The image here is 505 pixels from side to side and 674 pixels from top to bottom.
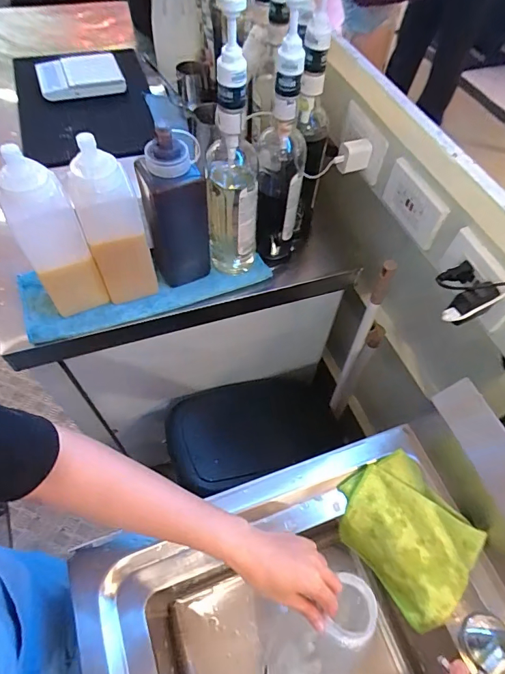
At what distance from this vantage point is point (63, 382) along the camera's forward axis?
758mm

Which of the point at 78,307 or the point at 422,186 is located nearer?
the point at 422,186

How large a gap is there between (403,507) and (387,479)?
0.04 metres

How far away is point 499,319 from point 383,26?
1348 mm

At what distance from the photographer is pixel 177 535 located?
37.6 centimetres

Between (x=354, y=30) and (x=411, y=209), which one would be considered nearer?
(x=411, y=209)

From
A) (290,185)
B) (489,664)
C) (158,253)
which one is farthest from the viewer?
(158,253)

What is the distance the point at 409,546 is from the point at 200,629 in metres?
0.34

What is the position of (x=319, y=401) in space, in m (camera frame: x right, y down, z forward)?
(0.157, 0.151, 0.936)

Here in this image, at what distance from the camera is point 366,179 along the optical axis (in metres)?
0.68

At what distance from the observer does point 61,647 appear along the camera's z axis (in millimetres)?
486

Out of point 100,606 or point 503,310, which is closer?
point 100,606

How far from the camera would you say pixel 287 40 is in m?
0.50

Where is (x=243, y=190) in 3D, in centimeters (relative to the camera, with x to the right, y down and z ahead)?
(-1.1, -20.2, 58.3)

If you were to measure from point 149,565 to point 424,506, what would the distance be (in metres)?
0.34

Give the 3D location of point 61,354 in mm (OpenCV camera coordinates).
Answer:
(-299, 30, 654)

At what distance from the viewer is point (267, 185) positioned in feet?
2.09

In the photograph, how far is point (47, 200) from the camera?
507 mm

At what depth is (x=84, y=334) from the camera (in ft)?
2.08

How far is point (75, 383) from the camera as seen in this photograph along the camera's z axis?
0.74 metres

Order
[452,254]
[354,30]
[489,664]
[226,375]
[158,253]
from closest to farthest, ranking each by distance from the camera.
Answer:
1. [489,664]
2. [452,254]
3. [158,253]
4. [226,375]
5. [354,30]

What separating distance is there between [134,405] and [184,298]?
328mm

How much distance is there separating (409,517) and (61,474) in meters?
0.40
